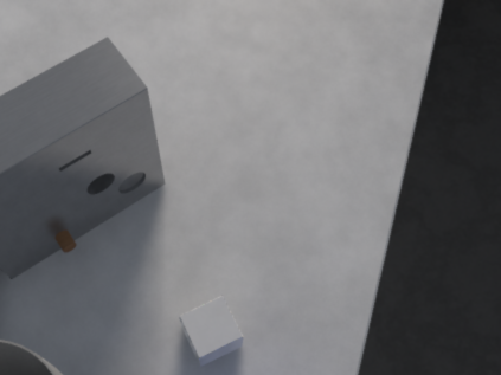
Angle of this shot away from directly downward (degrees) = 25
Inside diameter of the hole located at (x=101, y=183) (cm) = 2.2
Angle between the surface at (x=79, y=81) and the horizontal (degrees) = 0
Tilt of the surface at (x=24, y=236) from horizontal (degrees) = 90
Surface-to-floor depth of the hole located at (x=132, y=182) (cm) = 0.3
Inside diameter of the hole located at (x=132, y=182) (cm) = 2.4
